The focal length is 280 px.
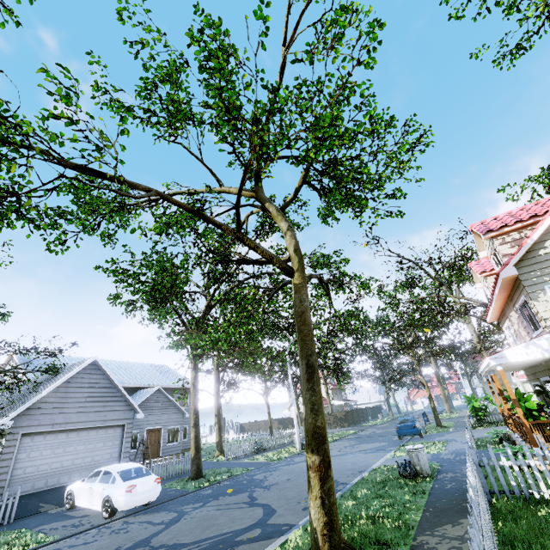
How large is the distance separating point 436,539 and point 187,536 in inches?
242

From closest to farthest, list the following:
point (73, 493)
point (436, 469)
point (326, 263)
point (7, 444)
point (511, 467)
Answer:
point (511, 467), point (436, 469), point (73, 493), point (7, 444), point (326, 263)

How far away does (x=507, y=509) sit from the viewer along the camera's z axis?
233 inches

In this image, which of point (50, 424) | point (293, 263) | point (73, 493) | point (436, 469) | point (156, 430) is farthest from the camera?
point (156, 430)

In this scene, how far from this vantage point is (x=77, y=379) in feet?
50.1

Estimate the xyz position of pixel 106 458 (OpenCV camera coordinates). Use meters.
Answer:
(-9.38, 10.19, 15.27)

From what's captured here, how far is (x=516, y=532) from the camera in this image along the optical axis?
4.96 meters

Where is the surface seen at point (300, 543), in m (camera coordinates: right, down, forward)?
(0.57, 6.01, 6.16)

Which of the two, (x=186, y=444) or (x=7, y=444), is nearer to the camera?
(x=7, y=444)

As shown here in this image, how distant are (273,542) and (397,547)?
2867mm

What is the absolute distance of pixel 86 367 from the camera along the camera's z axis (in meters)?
15.8

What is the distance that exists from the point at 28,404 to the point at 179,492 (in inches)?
324

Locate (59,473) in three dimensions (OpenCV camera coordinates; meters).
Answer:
(-10.52, 9.72, 13.44)

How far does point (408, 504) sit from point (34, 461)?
15992 millimetres

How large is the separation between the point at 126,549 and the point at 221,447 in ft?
54.0

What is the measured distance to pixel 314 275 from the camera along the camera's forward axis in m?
10.1

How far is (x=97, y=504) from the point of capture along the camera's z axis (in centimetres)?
1027

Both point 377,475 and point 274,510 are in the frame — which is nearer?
point 274,510

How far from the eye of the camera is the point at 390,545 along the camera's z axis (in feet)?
17.7

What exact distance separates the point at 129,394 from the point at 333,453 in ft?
61.0

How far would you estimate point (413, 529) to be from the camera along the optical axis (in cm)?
593

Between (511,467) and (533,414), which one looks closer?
(511,467)

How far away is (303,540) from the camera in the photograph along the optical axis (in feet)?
20.4
